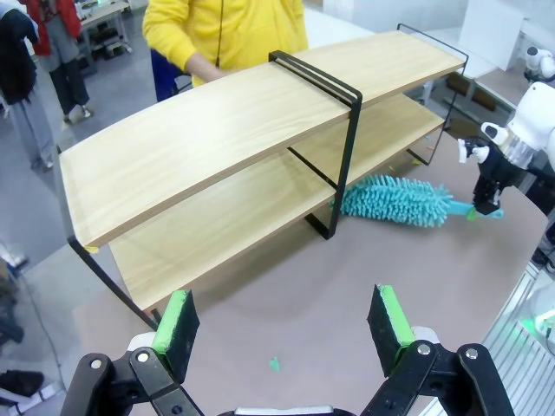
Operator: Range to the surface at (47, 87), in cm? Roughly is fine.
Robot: It's about 277 cm away.
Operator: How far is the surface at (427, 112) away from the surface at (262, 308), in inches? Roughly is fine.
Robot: My estimate is 25 in.
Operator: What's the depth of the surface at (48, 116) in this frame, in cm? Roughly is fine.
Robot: Maybe 236 cm.
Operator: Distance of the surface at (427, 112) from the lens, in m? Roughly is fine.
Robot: Depth: 0.73 m.
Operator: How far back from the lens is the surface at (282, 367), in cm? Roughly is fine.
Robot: Maybe 53 cm.
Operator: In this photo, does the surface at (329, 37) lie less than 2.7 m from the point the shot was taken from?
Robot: Yes
